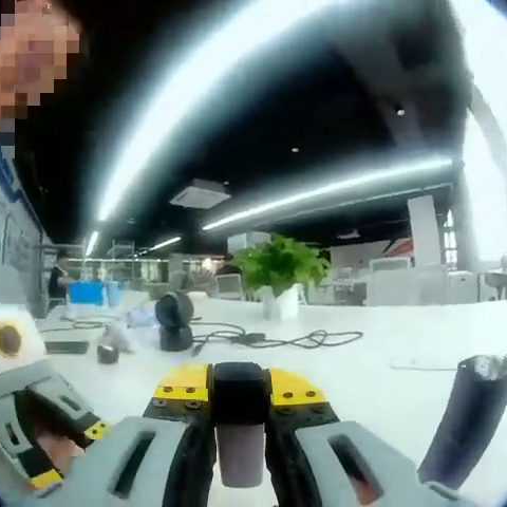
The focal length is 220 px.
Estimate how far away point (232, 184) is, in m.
4.013
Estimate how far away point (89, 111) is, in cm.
171.2
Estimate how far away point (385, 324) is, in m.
0.560
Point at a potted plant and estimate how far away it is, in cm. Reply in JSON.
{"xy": [274, 266], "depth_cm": 78.8}
